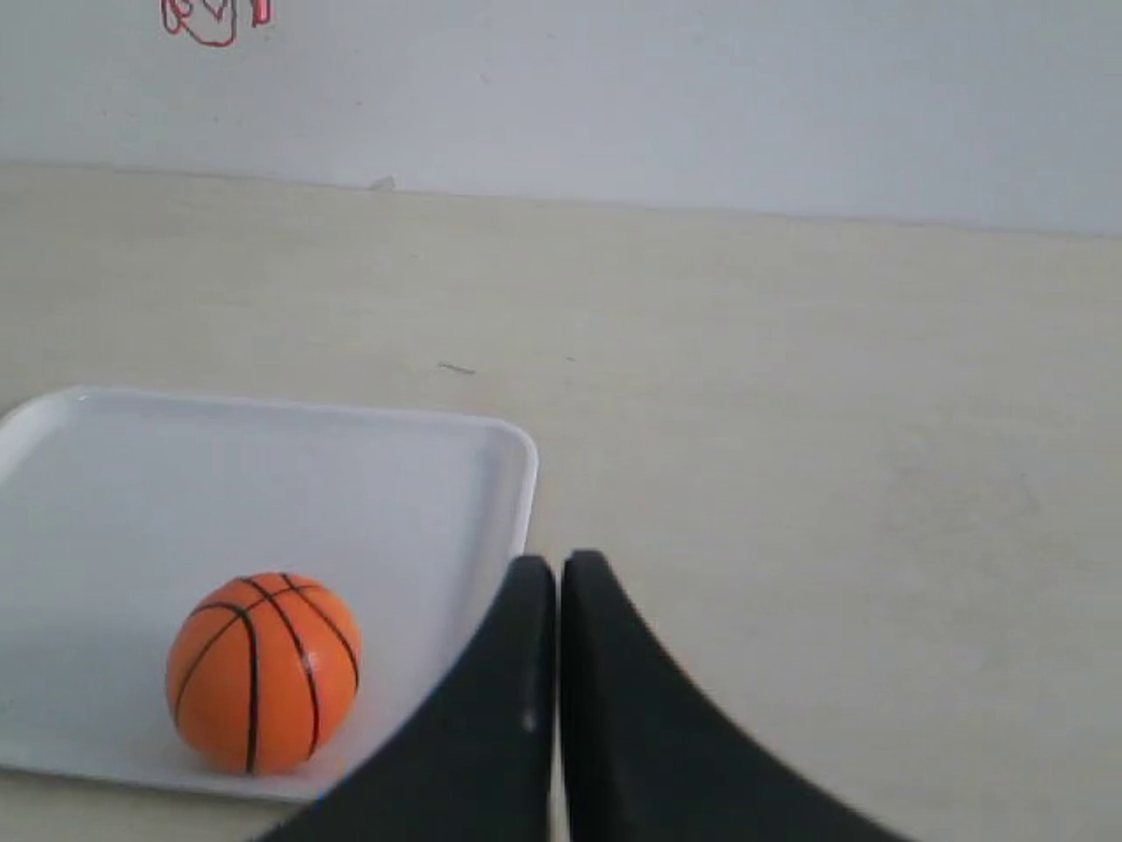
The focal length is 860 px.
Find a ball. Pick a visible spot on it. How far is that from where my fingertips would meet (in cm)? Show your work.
Where the fingertips would meet: at (554, 614), depth ~ 12.0 cm
Ball: at (265, 670), depth ~ 25.7 cm
Ahead = object depth - fingertip depth = 25.7 - 12.0 = 13.7 cm
Right of the fingertips ~ -8.6 cm
Down from the fingertips ~ 5.3 cm
Distance = sqrt(ahead**2 + right**2 + down**2) = sqrt(13.7**2 + (-8.6)**2 + 5.3**2) = 17.0 cm
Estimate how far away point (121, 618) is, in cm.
33.5
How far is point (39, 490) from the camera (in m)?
0.391
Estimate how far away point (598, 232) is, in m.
0.628
